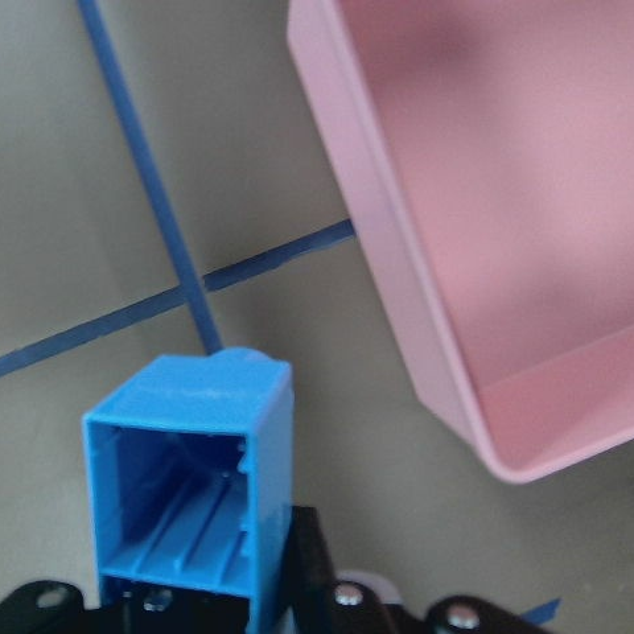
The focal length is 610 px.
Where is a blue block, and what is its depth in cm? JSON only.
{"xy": [189, 443], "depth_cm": 16.3}
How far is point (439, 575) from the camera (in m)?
0.342
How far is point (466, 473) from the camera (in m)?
0.341
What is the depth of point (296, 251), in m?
0.335
